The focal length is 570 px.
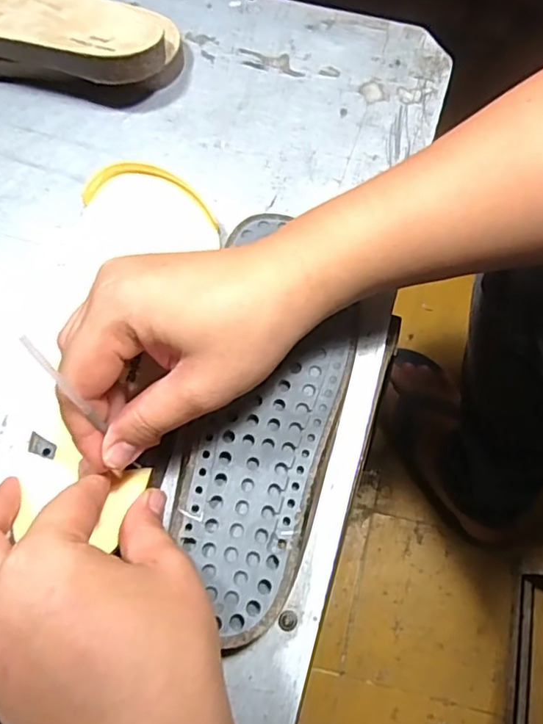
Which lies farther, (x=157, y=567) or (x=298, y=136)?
(x=298, y=136)

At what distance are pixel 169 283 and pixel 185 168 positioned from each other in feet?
0.63

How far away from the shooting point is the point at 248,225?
1.299ft

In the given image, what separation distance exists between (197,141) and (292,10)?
16.3 centimetres

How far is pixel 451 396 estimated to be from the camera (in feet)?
2.52

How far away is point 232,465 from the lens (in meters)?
0.34

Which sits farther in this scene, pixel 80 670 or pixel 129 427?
pixel 129 427

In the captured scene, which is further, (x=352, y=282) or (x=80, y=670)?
(x=352, y=282)

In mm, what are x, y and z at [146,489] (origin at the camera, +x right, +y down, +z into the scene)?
(-68, 72, 337)

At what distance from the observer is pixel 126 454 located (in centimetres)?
30.8

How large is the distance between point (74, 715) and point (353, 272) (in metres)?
0.22

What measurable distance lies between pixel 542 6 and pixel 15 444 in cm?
109.3

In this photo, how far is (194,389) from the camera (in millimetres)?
285

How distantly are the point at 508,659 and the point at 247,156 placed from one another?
655mm

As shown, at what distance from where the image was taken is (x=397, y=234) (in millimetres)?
283

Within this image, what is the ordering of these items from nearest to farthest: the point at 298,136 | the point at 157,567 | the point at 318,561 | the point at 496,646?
the point at 157,567
the point at 318,561
the point at 298,136
the point at 496,646

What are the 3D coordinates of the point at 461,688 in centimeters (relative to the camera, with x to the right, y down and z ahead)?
(23.9, 40.3, 69.3)

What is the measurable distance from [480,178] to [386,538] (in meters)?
0.60

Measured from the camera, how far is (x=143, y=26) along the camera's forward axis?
17.91 inches

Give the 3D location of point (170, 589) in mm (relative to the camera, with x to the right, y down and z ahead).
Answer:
(-41, 98, 257)

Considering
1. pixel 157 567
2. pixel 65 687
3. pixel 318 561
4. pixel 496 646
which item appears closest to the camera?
pixel 65 687

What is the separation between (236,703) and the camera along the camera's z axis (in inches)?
12.28

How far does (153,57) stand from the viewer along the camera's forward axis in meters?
0.44
